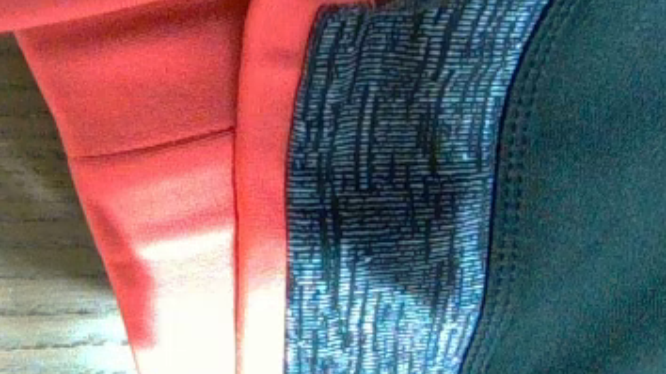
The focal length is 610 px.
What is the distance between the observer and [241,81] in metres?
0.092

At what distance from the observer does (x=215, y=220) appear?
0.099 meters

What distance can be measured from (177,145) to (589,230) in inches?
3.22

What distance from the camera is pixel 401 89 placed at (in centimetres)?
10.0

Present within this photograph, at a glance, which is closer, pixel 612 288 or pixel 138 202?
pixel 138 202

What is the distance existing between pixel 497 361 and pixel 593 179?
1.67 inches

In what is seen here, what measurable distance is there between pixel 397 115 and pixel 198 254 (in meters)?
0.040

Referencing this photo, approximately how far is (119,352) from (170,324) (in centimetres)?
1.7

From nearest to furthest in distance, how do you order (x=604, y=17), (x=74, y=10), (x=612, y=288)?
(x=74, y=10) < (x=604, y=17) < (x=612, y=288)

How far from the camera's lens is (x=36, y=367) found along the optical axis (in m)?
0.110

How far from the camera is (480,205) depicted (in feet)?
0.376

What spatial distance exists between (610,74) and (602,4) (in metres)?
0.013

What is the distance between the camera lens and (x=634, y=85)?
11.4cm

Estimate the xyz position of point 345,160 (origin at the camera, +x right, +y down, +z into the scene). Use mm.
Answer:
(2, -4, 102)

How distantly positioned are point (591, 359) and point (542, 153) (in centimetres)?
5.2

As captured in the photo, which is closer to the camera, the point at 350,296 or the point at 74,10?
the point at 74,10

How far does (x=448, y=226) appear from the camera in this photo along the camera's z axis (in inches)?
4.47

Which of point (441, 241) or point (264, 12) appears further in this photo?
point (441, 241)

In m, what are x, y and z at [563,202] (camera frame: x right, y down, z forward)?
(0.044, 0.003, 0.120)

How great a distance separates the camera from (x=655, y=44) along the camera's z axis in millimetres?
112

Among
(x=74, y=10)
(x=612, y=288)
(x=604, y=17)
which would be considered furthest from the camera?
(x=612, y=288)

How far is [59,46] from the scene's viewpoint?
88 mm

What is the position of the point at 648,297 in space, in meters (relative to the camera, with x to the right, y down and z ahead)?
(0.067, 0.024, 0.132)
